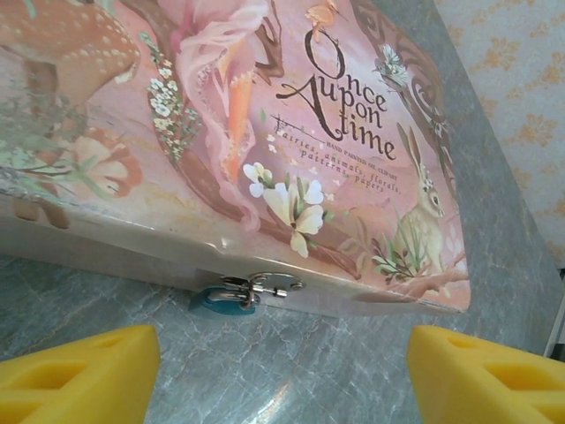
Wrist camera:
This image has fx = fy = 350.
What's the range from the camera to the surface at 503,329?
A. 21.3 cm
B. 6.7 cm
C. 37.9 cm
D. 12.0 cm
C. 37.9 cm

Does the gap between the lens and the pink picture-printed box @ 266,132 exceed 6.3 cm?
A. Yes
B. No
A. Yes

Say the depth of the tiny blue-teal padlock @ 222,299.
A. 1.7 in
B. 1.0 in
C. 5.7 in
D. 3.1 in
C. 5.7 in

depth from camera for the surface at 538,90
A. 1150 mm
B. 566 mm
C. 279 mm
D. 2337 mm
B. 566 mm

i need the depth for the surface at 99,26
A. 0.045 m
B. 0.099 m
B. 0.099 m

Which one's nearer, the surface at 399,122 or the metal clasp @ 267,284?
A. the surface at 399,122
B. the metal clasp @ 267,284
B. the metal clasp @ 267,284

